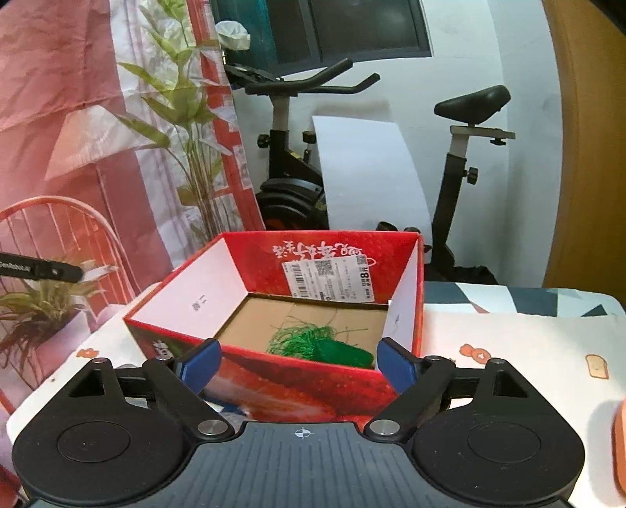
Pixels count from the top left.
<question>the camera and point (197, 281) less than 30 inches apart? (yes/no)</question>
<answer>yes</answer>
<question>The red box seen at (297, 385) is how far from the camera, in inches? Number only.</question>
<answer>8.6</answer>
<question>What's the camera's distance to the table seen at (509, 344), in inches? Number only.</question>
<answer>12.3</answer>
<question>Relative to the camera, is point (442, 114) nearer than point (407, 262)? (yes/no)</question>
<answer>no</answer>
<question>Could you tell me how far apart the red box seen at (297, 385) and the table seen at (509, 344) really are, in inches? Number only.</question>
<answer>11.8</answer>
